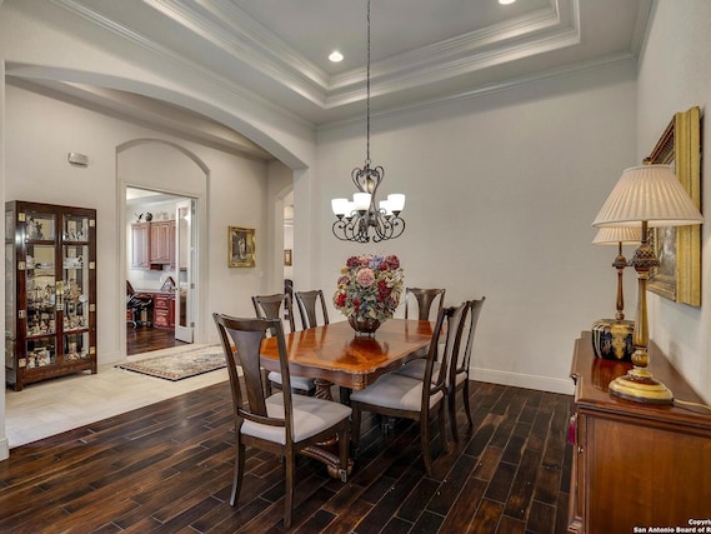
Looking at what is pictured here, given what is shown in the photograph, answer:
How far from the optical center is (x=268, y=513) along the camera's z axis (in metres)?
2.10

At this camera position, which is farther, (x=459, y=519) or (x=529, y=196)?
(x=529, y=196)

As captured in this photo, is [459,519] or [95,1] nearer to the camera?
[459,519]

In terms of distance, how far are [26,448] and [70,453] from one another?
350mm

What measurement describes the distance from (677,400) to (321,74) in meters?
4.33

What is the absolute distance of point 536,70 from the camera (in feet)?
13.4

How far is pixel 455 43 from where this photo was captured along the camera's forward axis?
12.9ft

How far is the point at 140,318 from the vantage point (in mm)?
8145

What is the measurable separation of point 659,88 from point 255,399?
316cm

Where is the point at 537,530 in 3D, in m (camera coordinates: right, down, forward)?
(0.90, 1.30, 2.01)

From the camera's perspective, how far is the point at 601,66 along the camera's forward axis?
387cm

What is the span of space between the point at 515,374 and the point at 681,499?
9.93 ft

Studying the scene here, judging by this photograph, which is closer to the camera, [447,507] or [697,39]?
[697,39]

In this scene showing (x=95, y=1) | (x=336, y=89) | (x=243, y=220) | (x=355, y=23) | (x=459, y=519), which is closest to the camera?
(x=459, y=519)

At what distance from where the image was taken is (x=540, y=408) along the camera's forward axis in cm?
367

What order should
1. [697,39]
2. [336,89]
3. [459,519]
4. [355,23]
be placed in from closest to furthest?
[697,39] → [459,519] → [355,23] → [336,89]

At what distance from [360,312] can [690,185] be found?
6.29ft

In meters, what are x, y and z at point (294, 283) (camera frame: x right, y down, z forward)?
(-0.86, 0.23, 5.58)

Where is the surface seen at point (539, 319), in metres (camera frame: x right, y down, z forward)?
(1.86, 0.53, 4.14)

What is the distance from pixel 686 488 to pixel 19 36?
4.17 meters

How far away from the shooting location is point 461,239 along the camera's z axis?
4539mm

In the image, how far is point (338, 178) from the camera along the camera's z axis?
5385 millimetres

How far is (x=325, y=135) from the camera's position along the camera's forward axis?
5.51 m
